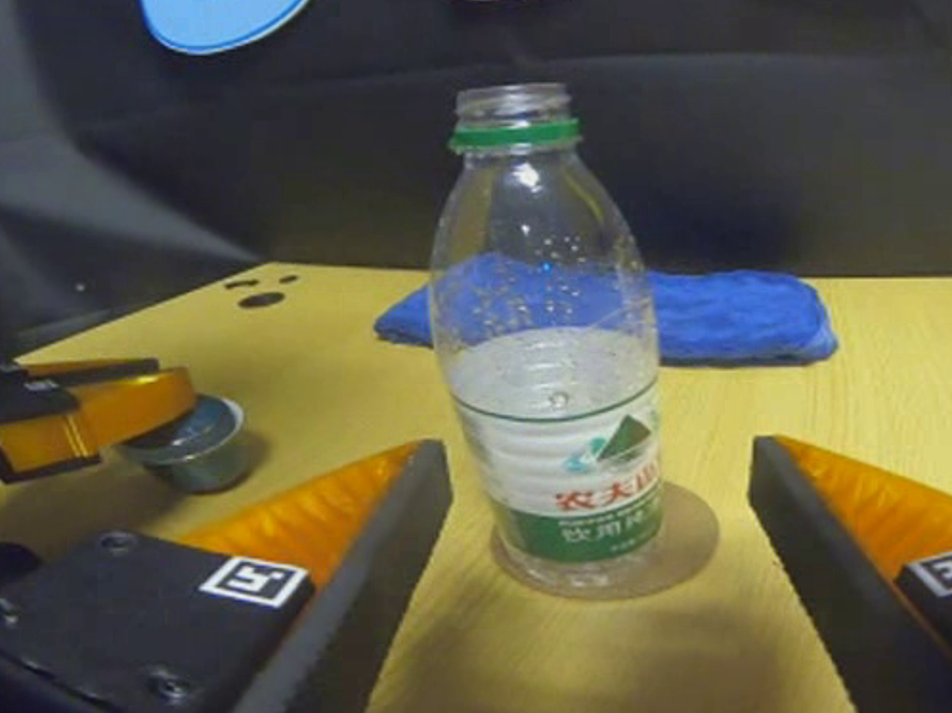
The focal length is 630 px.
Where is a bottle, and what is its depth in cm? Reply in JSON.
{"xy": [540, 299], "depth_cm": 19.1}
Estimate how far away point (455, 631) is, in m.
0.22
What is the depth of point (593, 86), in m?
0.59
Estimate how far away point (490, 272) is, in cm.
19.0
